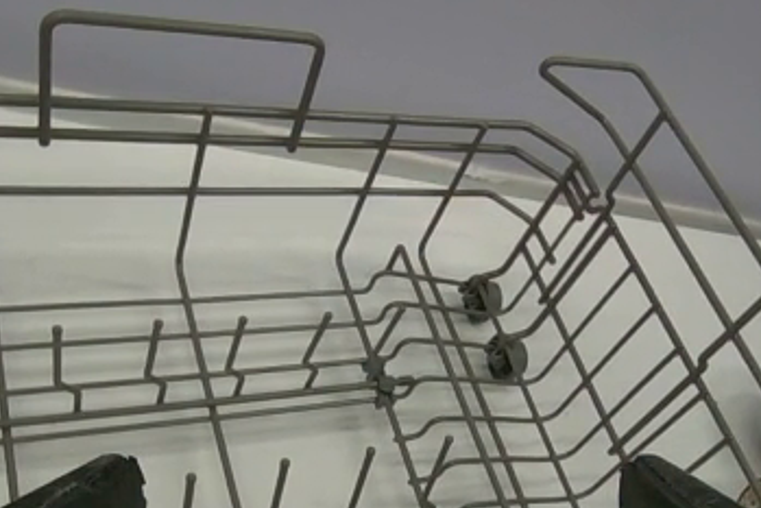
How far ahead of your fingertips is the rack @ (382, 384), counting only the way the gripper faces?
(a) 0.024 m
(b) 0.250 m
(c) 0.114 m
(d) 0.052 m
=> b
